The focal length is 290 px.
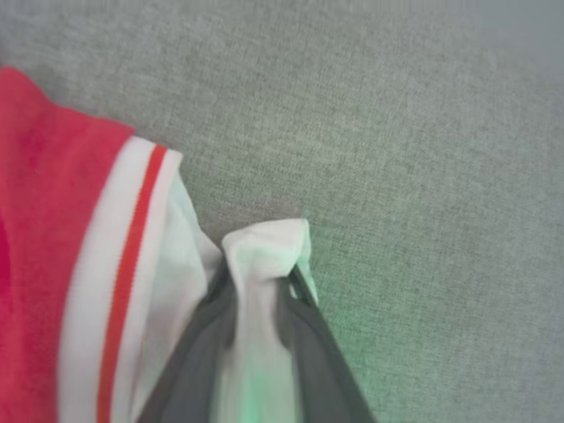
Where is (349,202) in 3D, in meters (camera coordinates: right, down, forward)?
(0.029, -0.004, 0.130)

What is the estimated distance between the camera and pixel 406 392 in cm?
13.9

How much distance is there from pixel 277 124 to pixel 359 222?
5.6cm

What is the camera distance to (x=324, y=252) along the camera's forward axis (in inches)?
4.99

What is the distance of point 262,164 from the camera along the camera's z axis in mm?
116

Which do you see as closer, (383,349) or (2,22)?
(2,22)

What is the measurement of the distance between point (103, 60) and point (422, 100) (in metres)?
0.14

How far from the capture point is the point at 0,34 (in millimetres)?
91

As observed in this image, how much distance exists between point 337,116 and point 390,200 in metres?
0.04

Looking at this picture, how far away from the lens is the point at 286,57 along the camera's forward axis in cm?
12.0

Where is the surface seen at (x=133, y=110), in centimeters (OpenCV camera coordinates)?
(-5.6, -3.8, 10.3)

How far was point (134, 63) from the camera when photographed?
102mm

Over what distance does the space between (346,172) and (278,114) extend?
0.04 meters

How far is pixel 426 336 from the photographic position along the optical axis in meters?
0.14

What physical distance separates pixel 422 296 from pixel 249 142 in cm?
10.6

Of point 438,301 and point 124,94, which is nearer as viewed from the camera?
point 124,94

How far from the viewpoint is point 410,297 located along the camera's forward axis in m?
0.14

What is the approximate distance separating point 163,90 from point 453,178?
13.4 centimetres

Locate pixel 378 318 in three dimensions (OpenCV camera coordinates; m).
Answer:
(0.043, 0.048, 0.135)

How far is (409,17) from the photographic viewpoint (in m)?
0.14

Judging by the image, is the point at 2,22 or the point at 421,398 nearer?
the point at 2,22
